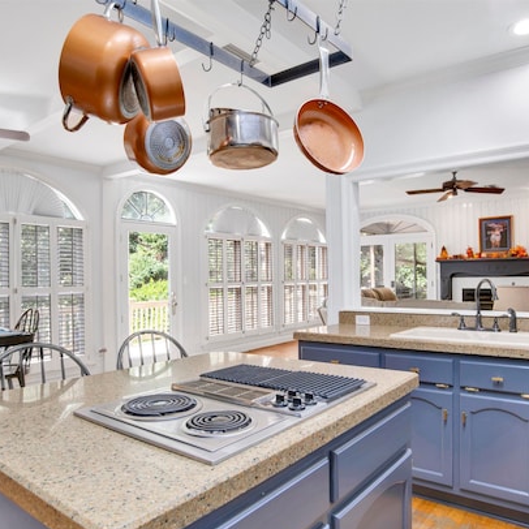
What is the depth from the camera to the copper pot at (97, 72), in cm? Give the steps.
Opposite edges: (105, 15), (105, 122)
True size across the view ≈ 24.8 cm
Size in the image = 122 - 15 = 107 px
Focal length ≈ 430 px
Distance from the camera = focal length × true size / size in the image = 430 × 24.8 / 107 = 99.7 cm
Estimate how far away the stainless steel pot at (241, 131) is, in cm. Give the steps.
Opposite edges: (239, 81), (239, 170)
True size across the view ≈ 29.6 cm
Size in the image = 170 - 81 = 89 px
Distance from the camera = focal length × true size / size in the image = 430 × 29.6 / 89 = 143.0 cm
